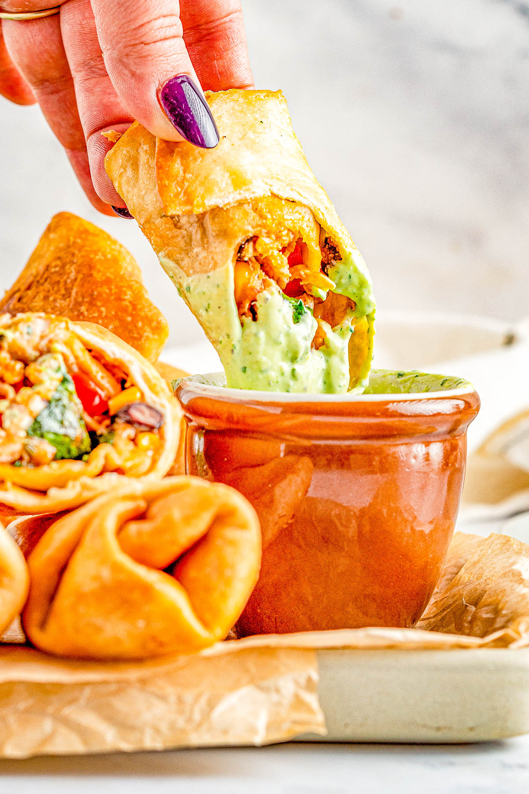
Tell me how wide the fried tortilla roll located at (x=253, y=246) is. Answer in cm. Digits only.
4.6

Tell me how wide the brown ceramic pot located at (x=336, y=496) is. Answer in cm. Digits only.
7.8

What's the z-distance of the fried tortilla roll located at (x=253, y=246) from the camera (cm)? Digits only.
31.0

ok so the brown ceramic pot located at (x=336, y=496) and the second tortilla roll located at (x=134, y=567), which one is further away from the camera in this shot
brown ceramic pot

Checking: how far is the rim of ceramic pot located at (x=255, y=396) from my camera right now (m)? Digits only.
0.287

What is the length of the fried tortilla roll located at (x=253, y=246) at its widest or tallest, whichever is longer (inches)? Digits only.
3.4

